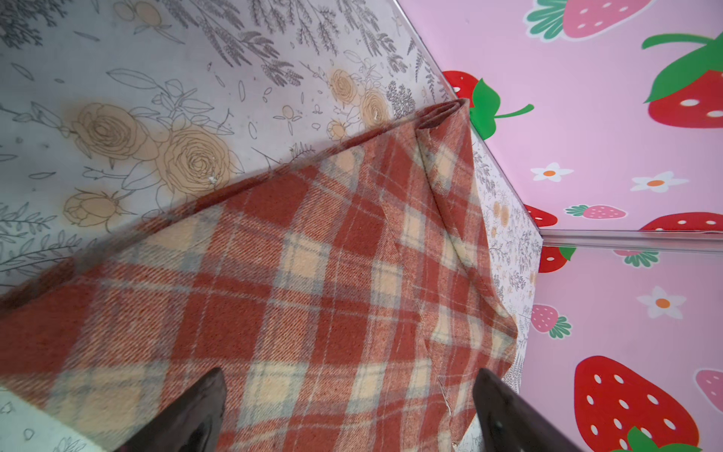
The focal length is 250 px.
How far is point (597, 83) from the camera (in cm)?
31.2
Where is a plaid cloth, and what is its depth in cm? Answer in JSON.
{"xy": [314, 281], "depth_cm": 21.6}
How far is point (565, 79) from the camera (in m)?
0.318
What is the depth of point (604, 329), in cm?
55.8
